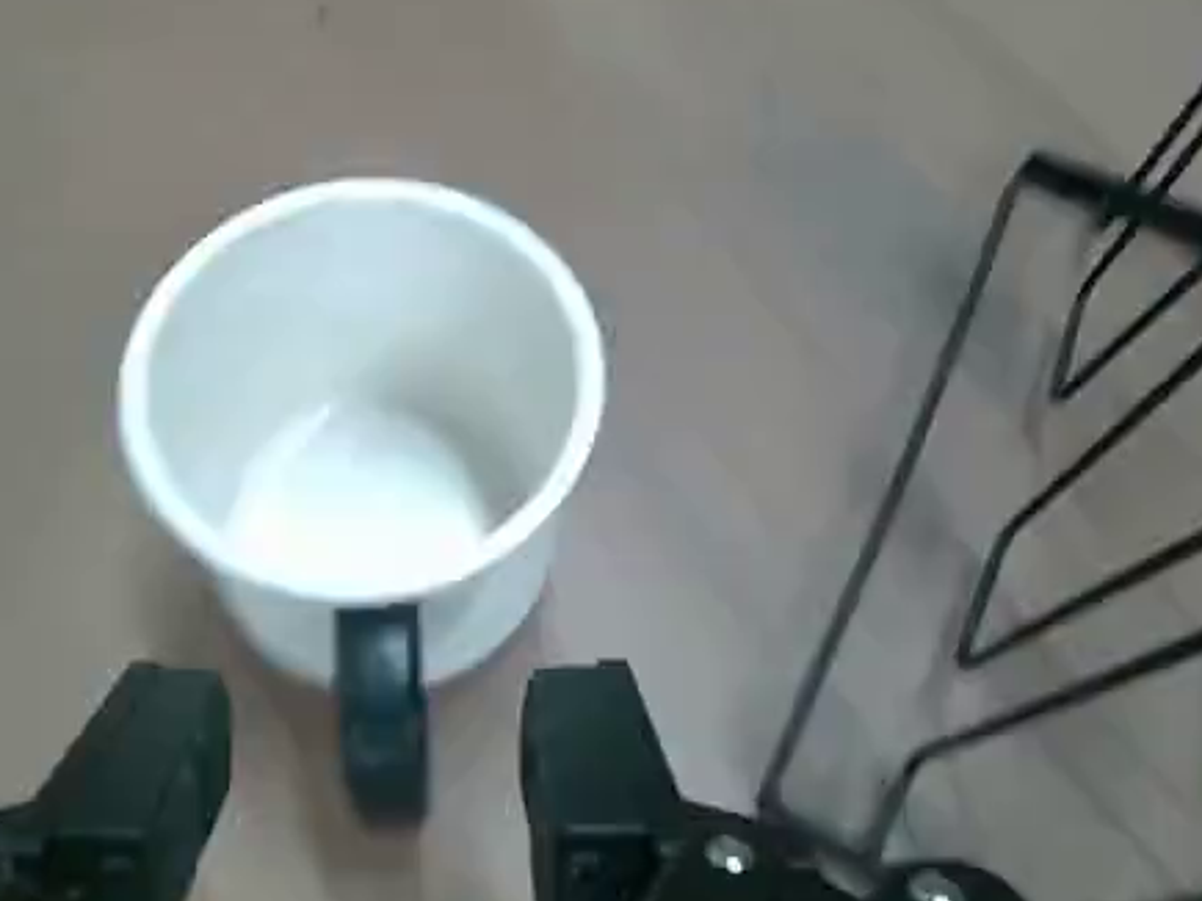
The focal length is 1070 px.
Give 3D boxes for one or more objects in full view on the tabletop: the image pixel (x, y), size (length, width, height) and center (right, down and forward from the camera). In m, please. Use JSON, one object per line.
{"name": "white mug", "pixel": [368, 410], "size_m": [0.108, 0.092, 0.088], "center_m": [-0.054, 0.011, 0.238]}

